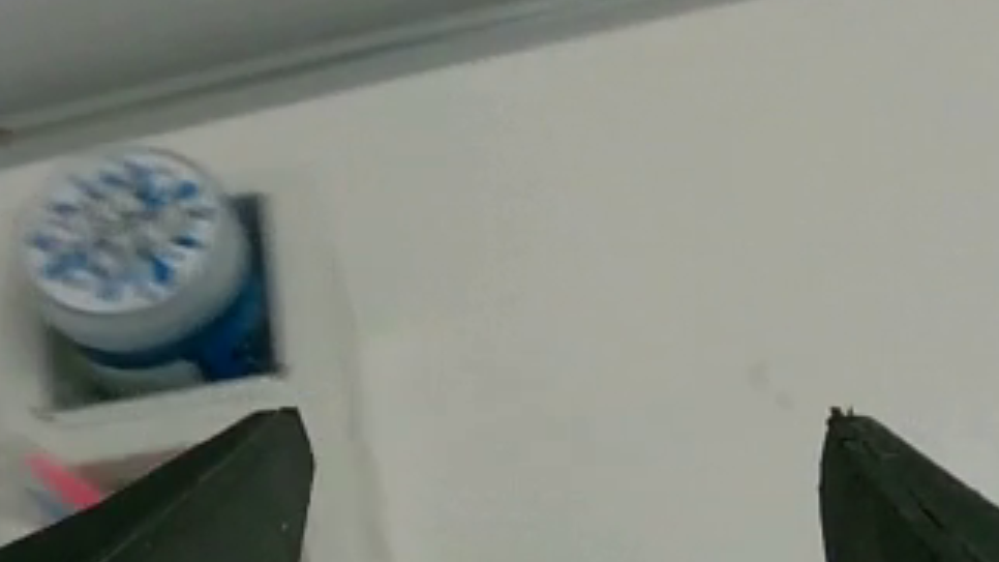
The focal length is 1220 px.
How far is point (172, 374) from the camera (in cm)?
38.5
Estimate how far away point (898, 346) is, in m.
0.547
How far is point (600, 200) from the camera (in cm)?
58.6
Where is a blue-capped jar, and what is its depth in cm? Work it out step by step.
Location: (144, 268)
Edge pixels: (123, 147), (161, 386)
Apparent size = sqrt((161 - 123)^2 + (386 - 147)^2) = 242 px
Actual size ≈ 7.7 cm
Depth = focal length * actual size / apparent size = 1220 * 7.7 / 242 = 38.8 cm
